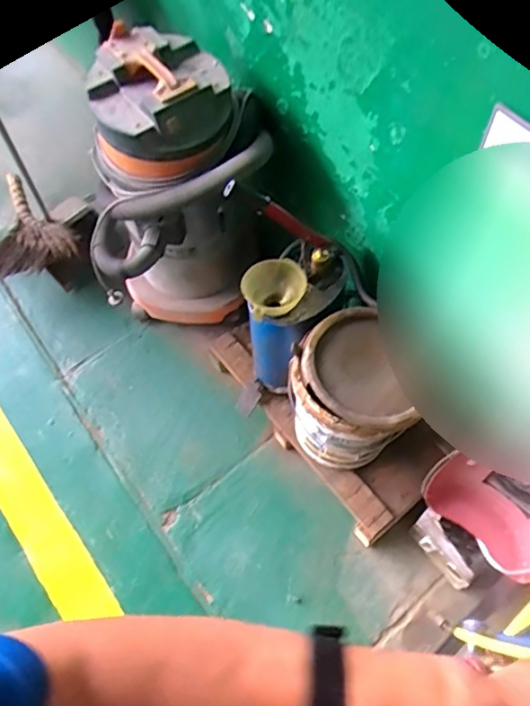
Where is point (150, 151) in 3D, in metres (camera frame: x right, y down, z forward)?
(-0.219, -0.386, 1.027)

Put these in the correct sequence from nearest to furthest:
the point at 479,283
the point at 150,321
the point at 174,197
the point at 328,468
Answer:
the point at 479,283
the point at 174,197
the point at 328,468
the point at 150,321

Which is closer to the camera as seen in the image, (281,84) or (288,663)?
(288,663)

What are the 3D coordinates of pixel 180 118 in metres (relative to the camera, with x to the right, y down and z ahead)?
(-0.157, -0.434, 0.993)

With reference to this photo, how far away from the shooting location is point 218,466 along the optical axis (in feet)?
4.50

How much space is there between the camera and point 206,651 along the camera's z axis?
0.29m

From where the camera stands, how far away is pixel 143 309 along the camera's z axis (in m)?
1.45

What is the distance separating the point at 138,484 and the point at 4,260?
0.65 meters

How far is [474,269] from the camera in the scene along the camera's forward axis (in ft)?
3.15

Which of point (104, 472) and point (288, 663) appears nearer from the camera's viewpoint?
point (288, 663)

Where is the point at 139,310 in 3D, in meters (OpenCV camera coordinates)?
(-0.339, -0.116, 1.454)

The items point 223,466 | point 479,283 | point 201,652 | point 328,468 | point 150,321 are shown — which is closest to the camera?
point 201,652

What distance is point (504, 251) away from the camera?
92.7 centimetres

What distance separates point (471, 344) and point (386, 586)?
59.9 cm

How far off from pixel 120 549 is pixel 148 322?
1.967 ft

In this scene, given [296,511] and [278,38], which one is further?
[296,511]

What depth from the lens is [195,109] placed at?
1011mm

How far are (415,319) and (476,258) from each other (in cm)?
16.7

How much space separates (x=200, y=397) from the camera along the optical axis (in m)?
1.47

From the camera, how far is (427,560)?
124.5 cm

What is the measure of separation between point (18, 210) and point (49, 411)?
0.55 metres

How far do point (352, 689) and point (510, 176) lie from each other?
78.4cm

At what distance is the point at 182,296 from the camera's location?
1.46 meters
